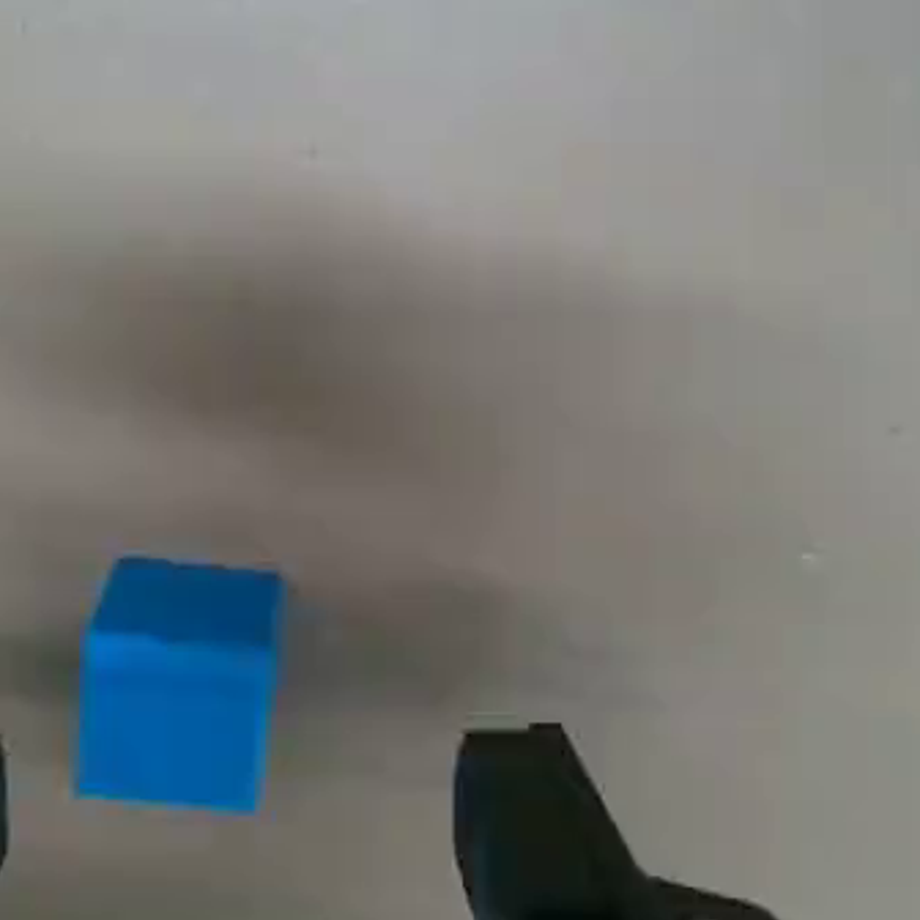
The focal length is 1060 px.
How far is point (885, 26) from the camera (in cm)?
19.1
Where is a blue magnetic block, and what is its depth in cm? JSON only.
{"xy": [182, 677], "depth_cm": 18.5}
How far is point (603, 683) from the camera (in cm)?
22.6
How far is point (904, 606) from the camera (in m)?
0.222
